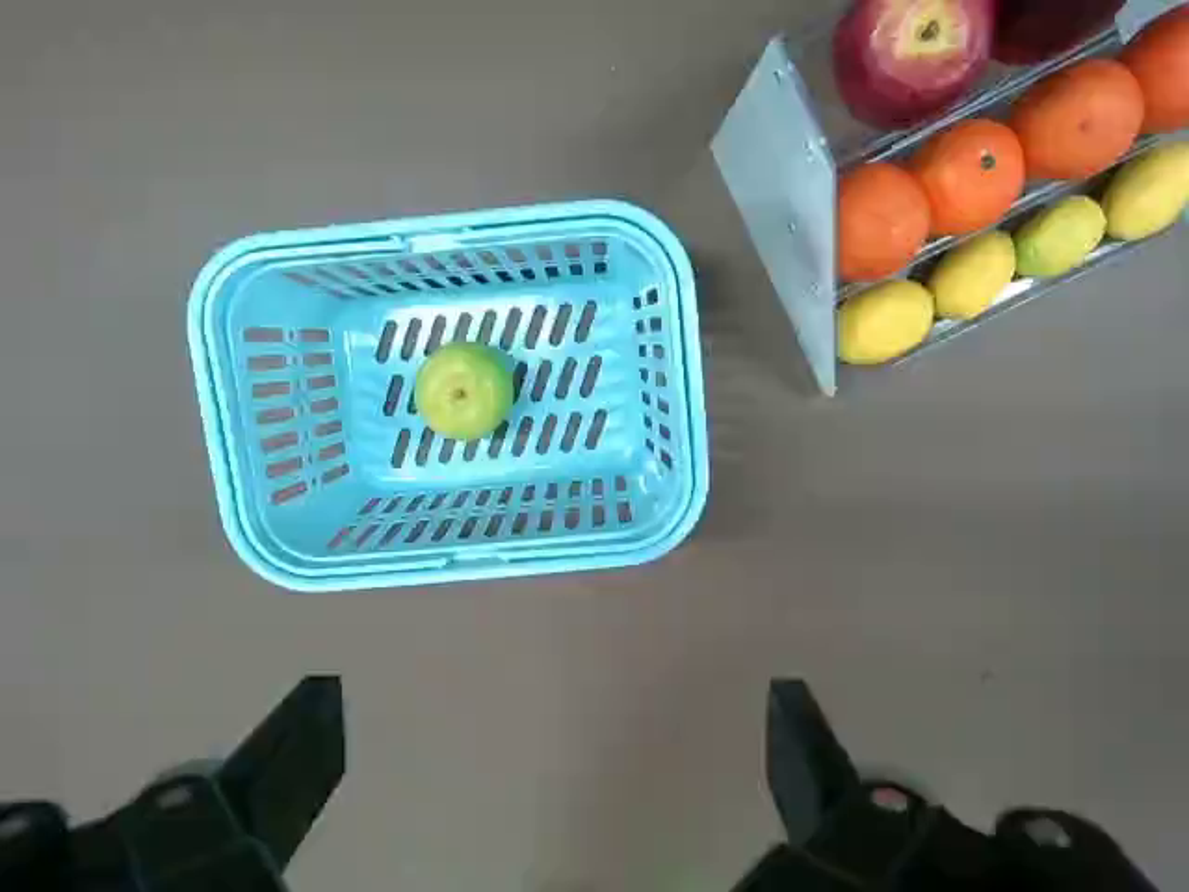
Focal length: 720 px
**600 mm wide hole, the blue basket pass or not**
yes

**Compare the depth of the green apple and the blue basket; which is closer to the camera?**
blue basket

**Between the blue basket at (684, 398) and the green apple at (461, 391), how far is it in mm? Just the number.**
198

